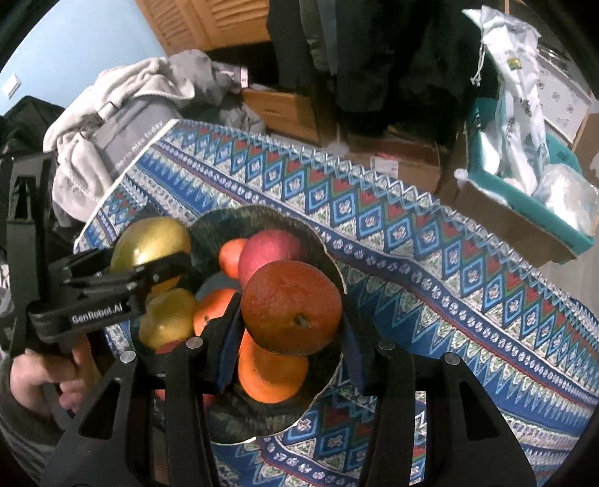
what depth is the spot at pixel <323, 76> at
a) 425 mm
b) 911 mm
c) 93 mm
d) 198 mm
a)

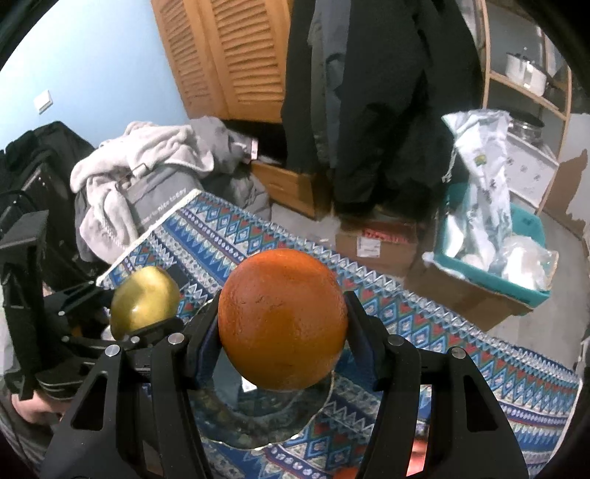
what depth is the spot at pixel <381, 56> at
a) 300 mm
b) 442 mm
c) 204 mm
a)

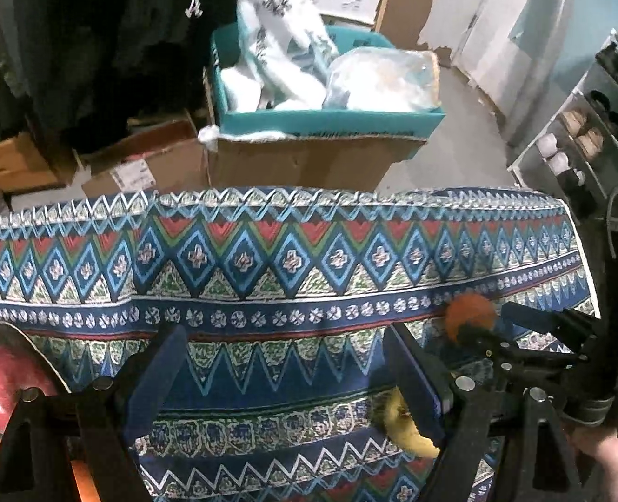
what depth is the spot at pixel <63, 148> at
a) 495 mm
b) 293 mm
a)

